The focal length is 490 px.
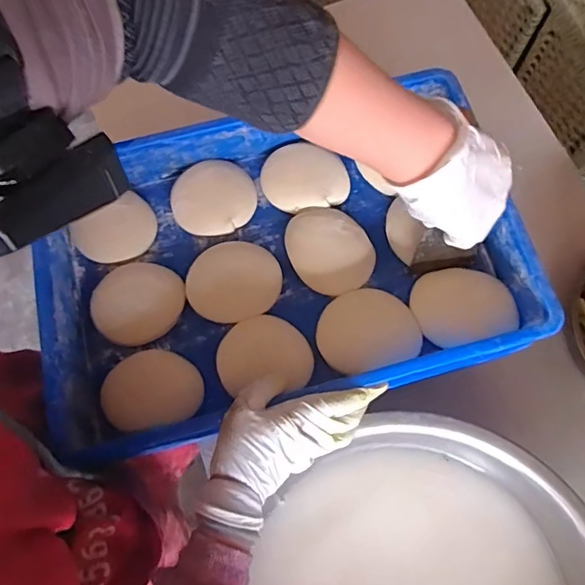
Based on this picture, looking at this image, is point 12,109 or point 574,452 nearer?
point 12,109

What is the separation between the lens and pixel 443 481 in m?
0.536

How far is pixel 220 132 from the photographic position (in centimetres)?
52.4

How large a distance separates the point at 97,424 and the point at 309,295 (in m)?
0.251

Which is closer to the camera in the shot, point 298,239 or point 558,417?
point 298,239

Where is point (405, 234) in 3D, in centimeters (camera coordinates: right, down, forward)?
(12.2, -6.2, 53.5)

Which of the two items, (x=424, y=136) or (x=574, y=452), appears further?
(x=574, y=452)

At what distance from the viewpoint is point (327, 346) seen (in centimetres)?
50.4

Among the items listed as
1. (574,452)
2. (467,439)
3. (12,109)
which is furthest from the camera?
(574,452)

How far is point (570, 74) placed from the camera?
98.1cm

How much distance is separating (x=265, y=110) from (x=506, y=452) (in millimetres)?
388

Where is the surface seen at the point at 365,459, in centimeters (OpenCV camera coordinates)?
(7.8, 17.9, 52.8)

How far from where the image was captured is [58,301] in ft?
1.581

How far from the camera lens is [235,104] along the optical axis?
268 millimetres

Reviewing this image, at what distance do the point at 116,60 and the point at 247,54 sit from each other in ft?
0.206

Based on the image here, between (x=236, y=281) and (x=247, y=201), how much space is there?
0.093 meters

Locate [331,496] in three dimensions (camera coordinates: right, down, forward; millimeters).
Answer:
(43, 223, 538)

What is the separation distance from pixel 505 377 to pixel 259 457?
0.426 metres

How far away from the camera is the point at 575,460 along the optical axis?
0.567 metres

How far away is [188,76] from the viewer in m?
0.249

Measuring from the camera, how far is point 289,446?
0.398m

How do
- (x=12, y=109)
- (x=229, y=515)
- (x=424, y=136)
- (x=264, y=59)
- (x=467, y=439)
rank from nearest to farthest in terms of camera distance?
(x=12, y=109) < (x=264, y=59) < (x=424, y=136) < (x=229, y=515) < (x=467, y=439)

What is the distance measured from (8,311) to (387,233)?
4.371 ft
